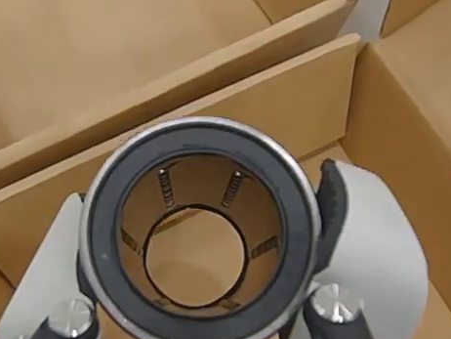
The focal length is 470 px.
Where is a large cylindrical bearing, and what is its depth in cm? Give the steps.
Pixel: (186, 165)
Edges: (81, 220), (315, 252)
Apparent size = √((315 - 81)² + (252 - 220)²) = 236 px
Actual size ≈ 4.8 cm
Depth = focal length · actual size / apparent size = 470 · 4.8 / 236 = 9.6 cm
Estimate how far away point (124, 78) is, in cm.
28.7
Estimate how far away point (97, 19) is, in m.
0.30
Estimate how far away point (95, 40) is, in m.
0.30
